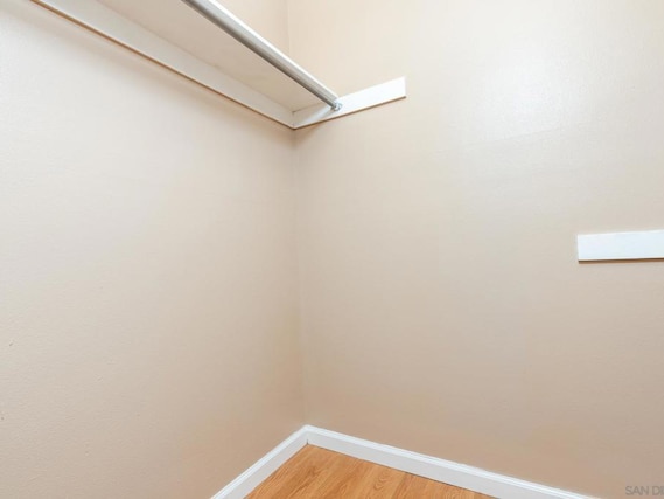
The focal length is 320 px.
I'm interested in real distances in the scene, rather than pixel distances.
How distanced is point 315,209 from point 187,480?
145 centimetres

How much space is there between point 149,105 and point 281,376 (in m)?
1.49

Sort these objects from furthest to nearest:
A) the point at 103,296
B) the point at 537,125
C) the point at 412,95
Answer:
1. the point at 412,95
2. the point at 537,125
3. the point at 103,296

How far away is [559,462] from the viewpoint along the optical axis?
133cm

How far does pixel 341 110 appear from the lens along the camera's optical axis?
1.87 m

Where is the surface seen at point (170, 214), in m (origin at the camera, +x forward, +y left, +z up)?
(1.35, 0.67, 0.15)

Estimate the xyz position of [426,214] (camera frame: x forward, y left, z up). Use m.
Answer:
(1.62, -0.50, 0.18)

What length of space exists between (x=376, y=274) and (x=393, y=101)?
0.95m

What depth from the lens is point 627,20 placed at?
3.96 feet

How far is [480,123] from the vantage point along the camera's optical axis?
1.49 meters

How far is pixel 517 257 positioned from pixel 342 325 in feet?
3.30

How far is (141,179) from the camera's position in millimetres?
1260

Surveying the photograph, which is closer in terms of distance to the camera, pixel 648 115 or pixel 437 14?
pixel 648 115

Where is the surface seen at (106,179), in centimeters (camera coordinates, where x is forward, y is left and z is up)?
(116, 79, 25)

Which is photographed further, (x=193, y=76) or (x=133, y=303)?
(x=193, y=76)

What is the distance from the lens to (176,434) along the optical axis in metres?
1.31

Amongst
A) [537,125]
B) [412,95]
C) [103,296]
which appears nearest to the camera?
[103,296]

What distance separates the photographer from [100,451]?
3.56 feet

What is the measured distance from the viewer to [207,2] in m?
1.15

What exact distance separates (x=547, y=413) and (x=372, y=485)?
35.4 inches

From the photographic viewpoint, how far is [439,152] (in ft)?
5.21

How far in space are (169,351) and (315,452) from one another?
112 cm

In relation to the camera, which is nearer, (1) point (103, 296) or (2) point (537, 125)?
(1) point (103, 296)
